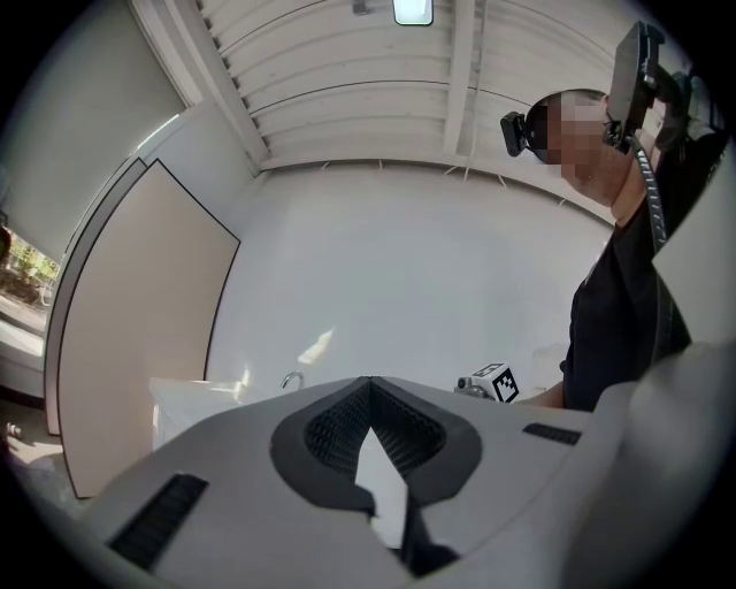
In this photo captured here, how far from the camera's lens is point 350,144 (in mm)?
1373

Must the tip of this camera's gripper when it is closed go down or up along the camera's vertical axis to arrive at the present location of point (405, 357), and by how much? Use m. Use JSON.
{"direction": "down", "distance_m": 0.260}

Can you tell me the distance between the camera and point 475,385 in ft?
0.852

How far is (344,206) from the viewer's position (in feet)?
4.128

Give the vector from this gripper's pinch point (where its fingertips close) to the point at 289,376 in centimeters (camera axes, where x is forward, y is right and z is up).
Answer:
(56.0, -34.4, -30.8)

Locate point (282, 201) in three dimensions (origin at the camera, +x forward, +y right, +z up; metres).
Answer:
(1.413, -0.789, 0.848)

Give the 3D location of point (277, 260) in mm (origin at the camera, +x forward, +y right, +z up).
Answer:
(1143, -636, 231)

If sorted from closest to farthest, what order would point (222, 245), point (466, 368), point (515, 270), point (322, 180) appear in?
point (466, 368) < point (515, 270) < point (222, 245) < point (322, 180)

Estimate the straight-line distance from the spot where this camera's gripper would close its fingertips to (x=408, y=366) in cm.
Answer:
76.8

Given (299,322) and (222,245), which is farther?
(222,245)

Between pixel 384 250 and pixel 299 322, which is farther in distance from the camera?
pixel 384 250

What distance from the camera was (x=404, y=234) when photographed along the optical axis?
42.70 inches

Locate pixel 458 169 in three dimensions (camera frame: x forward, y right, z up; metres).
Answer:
(1.257, 0.813, 1.105)

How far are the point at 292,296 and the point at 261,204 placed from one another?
1165 millimetres

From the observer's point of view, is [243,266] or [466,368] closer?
[466,368]

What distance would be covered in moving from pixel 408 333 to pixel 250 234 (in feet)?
4.916

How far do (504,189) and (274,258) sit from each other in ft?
6.556

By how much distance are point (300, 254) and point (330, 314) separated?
1.625ft

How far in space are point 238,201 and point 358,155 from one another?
1.320 metres

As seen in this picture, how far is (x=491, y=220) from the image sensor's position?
1049mm

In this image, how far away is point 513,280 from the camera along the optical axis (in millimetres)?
870

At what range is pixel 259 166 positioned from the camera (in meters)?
1.538

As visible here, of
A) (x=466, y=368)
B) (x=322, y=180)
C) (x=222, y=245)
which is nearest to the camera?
(x=466, y=368)

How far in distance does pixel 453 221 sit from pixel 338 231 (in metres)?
0.802

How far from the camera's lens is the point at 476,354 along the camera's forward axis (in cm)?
75.9

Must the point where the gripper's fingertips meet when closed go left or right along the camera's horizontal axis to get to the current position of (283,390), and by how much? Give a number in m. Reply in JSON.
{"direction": "left", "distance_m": 0.458}

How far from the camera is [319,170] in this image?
1536 mm
